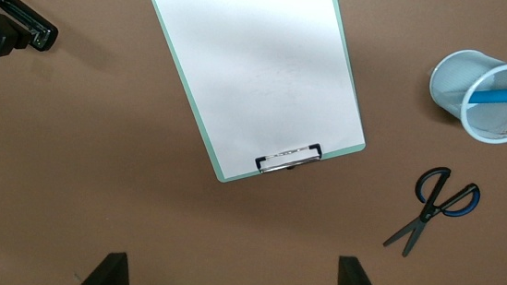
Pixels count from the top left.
The camera's distance to the clipboard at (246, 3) comes out to 17 inches.
